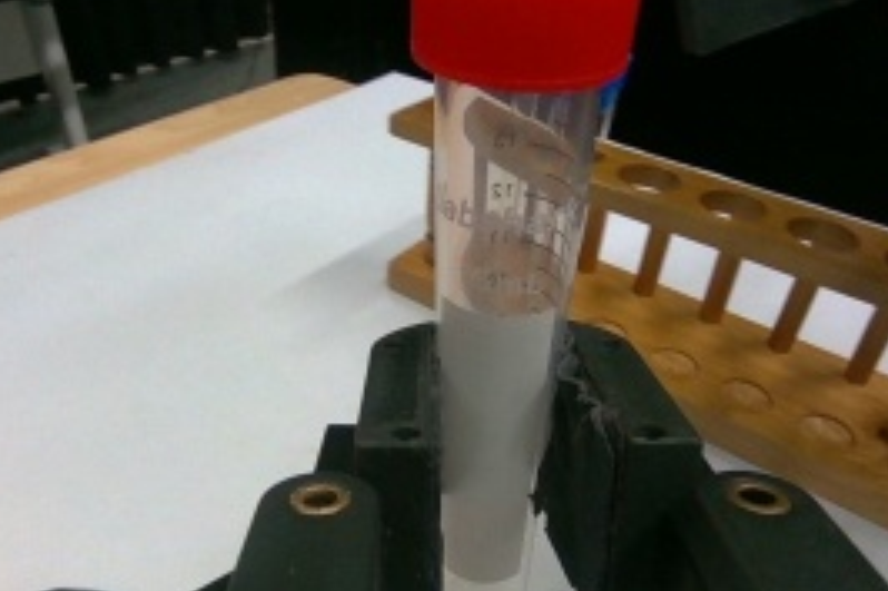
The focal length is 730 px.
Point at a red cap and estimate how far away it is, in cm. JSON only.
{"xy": [522, 21], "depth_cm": 5.6}
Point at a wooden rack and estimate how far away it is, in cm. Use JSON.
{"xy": [866, 435], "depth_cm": 26.2}
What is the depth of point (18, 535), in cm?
23.3
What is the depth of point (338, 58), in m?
1.377
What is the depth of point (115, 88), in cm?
213.1
